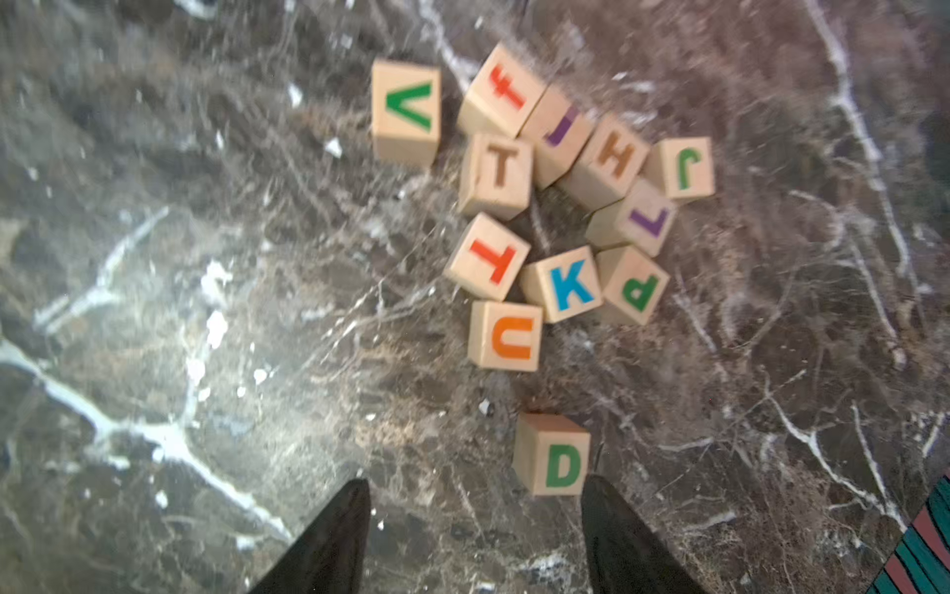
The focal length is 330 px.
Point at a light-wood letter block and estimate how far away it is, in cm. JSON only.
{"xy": [552, 442], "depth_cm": 16.5}
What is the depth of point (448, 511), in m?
0.18
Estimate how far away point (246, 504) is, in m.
0.16
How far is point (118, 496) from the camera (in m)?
0.15
